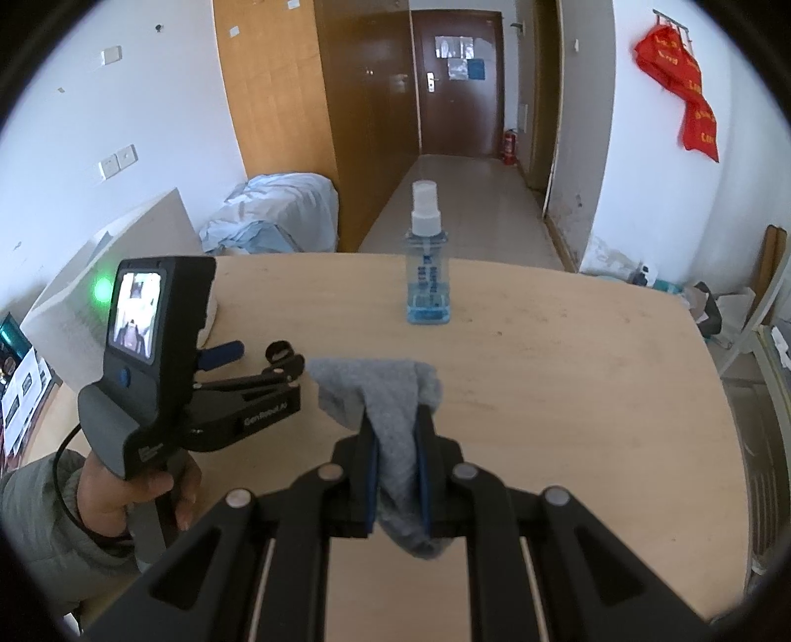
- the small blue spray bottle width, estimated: 1.3 inches
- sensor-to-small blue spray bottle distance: 8.8 inches
